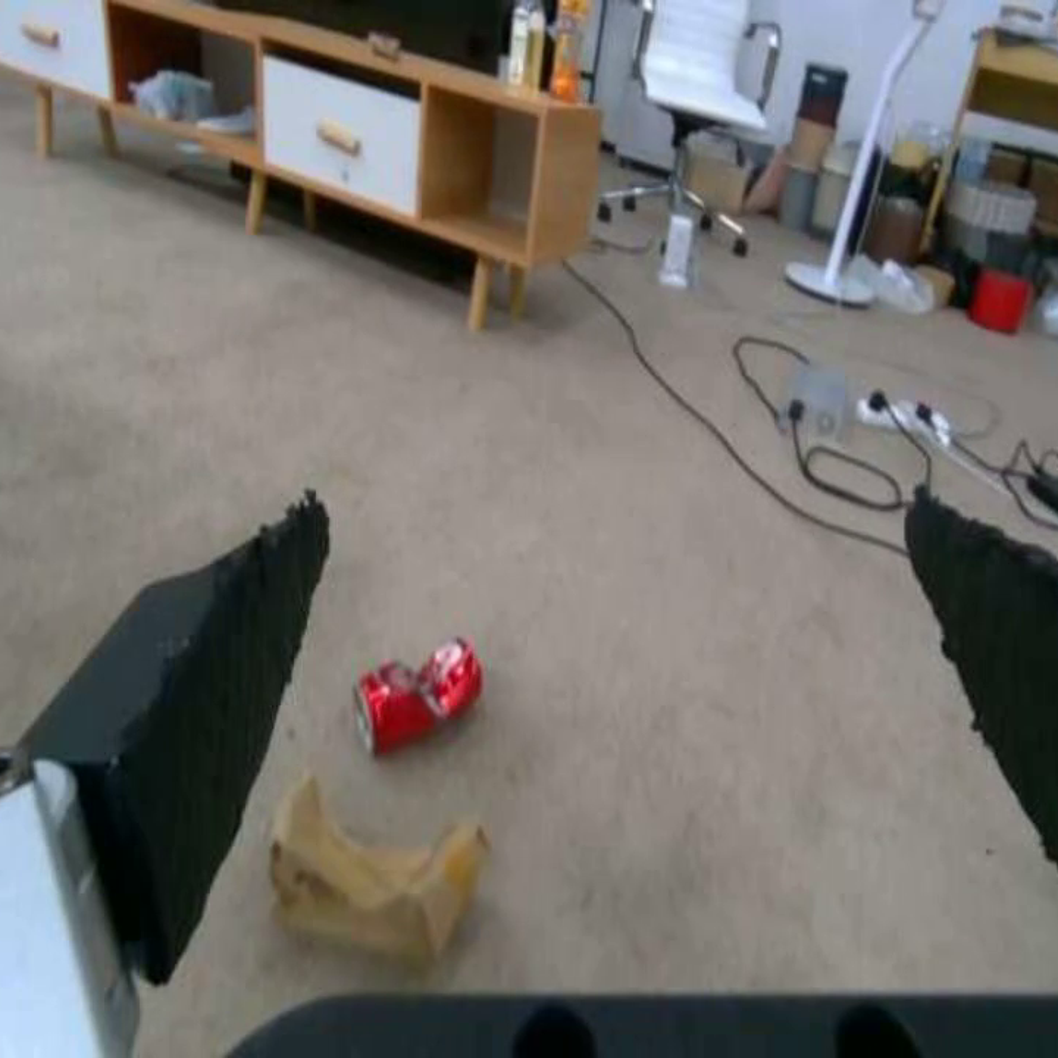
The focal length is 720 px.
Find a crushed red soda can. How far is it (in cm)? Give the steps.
Position in the image: (418, 692)
Edge pixels: (358, 719), (481, 670)
Span in the image = √((481 - 358)² + (719 - 670)²) = 132 px
True span ≈ 12.7 cm
Distance from the camera = focal length × true span / span in the image = 720 × 12.7 / 132 = 69.3 cm
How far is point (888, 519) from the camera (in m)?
1.28
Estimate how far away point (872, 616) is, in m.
1.04
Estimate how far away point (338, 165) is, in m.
1.62
